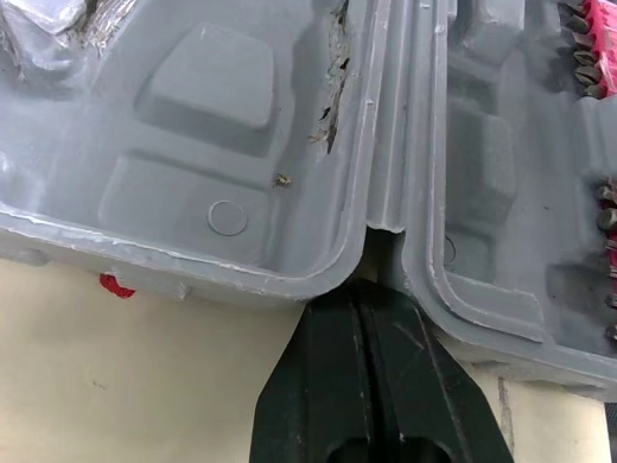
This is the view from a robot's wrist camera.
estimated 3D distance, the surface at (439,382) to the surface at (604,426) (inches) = 3.1
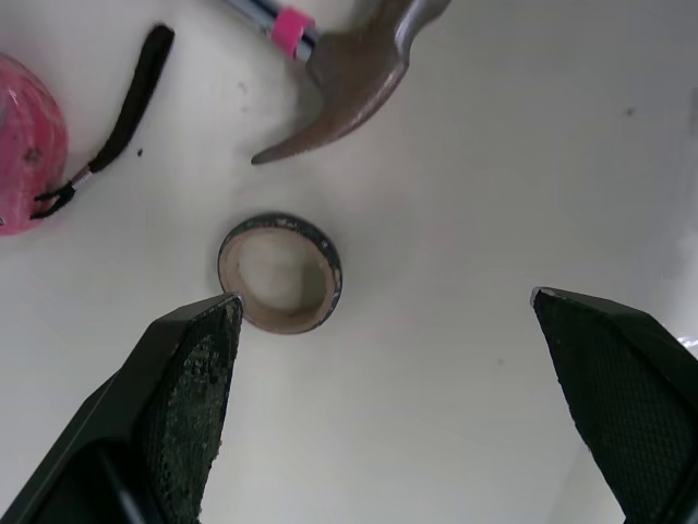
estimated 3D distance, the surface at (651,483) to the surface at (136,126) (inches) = 6.1
